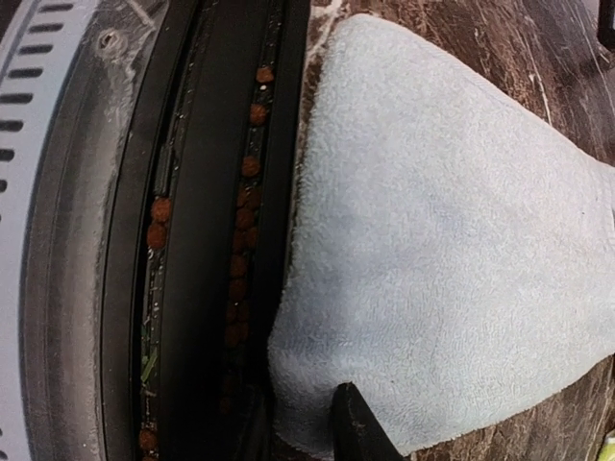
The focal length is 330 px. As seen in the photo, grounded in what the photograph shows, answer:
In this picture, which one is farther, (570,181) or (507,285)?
(570,181)

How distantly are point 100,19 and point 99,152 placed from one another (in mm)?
57

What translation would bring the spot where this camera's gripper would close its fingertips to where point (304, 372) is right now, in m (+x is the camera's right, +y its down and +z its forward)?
(0.001, -0.007, 0.005)

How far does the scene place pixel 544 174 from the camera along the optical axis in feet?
0.482

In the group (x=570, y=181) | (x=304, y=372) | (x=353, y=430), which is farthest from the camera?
(x=570, y=181)

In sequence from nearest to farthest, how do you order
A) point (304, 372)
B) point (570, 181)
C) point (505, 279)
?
1. point (304, 372)
2. point (505, 279)
3. point (570, 181)

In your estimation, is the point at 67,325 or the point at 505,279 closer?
the point at 67,325

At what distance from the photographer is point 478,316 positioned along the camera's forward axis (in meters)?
0.122

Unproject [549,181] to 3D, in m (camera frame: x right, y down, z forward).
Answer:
(0.142, -0.028, 0.148)

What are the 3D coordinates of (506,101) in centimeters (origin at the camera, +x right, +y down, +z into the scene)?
(11.3, -7.1, 14.5)

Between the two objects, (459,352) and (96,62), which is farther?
(459,352)

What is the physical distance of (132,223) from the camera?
95 mm

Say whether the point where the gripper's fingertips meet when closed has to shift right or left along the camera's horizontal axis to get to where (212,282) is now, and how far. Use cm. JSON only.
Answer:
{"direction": "left", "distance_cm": 2.8}

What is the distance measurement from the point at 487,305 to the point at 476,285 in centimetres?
1.2

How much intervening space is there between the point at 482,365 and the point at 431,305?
0.042 m

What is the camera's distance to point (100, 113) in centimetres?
9.1

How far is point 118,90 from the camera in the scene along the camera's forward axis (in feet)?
0.306

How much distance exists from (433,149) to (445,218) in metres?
0.029

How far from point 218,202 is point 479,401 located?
0.447ft

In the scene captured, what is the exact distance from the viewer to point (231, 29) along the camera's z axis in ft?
0.369

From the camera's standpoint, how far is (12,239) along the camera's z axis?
0.258ft

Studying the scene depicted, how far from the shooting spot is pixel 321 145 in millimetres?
114

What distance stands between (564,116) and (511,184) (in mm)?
144

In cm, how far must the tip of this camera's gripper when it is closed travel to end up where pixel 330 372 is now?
1.3

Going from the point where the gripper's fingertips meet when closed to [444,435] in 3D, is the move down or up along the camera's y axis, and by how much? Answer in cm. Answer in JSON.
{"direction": "down", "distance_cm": 3.4}

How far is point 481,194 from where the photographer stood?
12.9 centimetres

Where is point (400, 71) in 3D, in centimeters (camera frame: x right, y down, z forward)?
(4.3, -6.8, 12.4)
